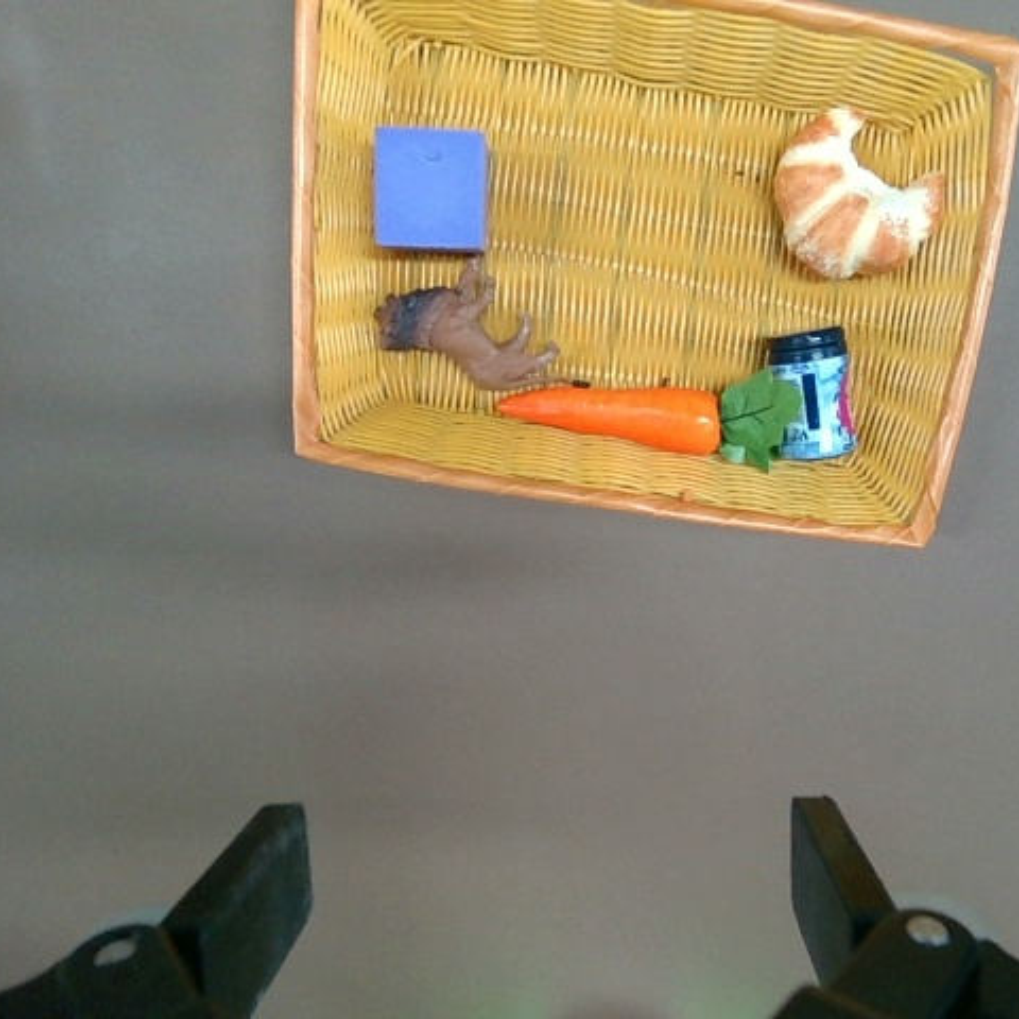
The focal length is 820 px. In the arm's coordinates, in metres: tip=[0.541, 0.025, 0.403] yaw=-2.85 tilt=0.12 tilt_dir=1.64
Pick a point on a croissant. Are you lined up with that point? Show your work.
Croissant: pixel (850, 223)
Spot straight below the gripper: (599, 476)
Gap right in the image ≈ 0.146 m
Gap up in the image ≈ 0.147 m
Image right, in the arm's axes = (cos(yaw), sin(yaw)) = (cos(-2.85), sin(-2.85)) = (-0.958, -0.287)
Image up, in the arm's axes = (-sin(yaw), cos(yaw)) = (0.287, -0.958)
Move = gap right · image right + gap up · image up = 0.146 · (-0.958, -0.287) + 0.147 · (0.287, -0.958) = (-0.098, -0.183) m
Target = tip + move = (0.541, 0.025) + (-0.098, -0.183) = (0.443, -0.158) m
Distance to move = √((-0.098)² + (-0.183)²) = 0.208 m
Lined up (within 0.02 m)? 0.208 ≥ 0.02, so no
